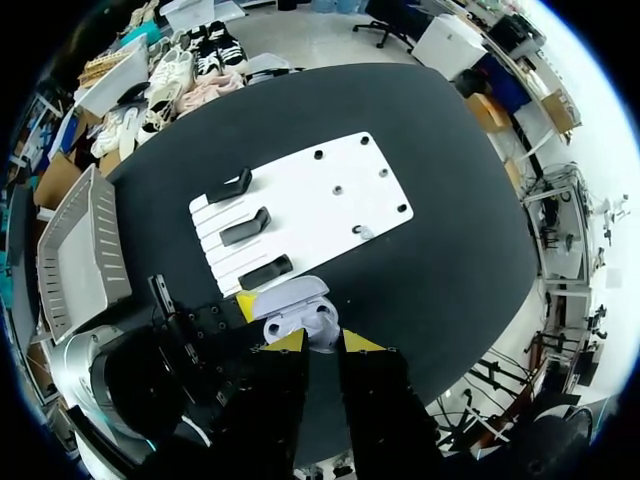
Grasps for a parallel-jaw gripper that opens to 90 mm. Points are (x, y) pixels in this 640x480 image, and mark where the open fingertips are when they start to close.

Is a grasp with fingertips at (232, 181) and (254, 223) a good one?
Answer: No

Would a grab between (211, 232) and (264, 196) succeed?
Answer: No

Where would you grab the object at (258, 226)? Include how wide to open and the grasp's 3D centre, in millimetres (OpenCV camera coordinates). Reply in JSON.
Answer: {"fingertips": [[242, 216], [255, 245]], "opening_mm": 42, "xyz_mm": [-97, -26, 257]}

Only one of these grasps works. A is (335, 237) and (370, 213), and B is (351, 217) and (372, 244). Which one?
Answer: B

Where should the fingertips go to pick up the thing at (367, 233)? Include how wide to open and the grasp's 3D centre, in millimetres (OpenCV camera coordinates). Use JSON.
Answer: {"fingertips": [[356, 255], [364, 212]], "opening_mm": 61, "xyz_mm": [48, -24, 279]}

